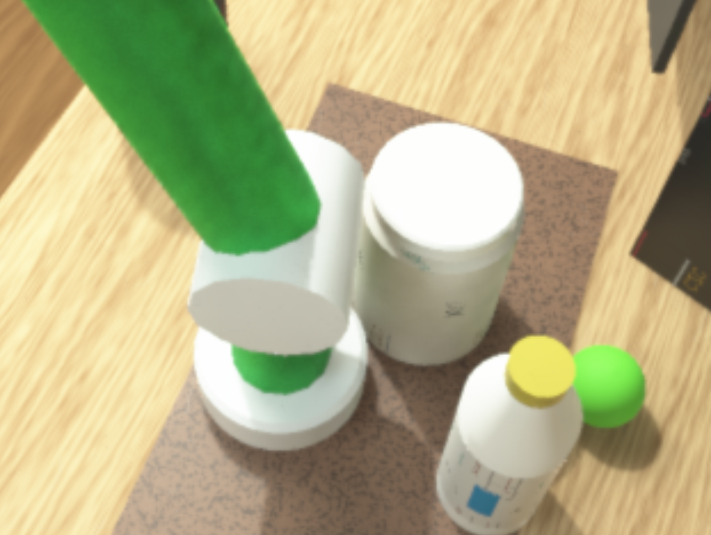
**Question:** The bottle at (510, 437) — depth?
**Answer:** Depth: 522 millimetres.

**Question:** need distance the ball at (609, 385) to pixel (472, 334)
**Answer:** 82 millimetres

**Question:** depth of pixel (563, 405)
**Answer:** Roughly 519 millimetres.

